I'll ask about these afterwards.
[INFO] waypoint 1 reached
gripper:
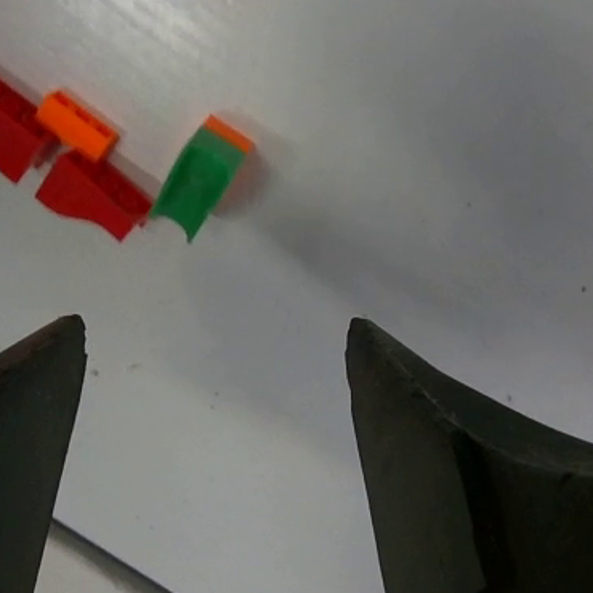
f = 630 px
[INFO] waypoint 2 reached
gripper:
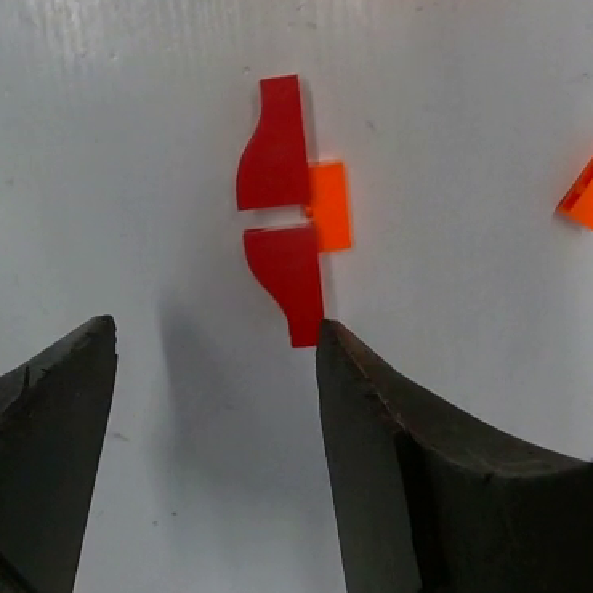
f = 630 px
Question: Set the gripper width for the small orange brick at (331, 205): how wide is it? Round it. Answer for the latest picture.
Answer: 0.01 m.

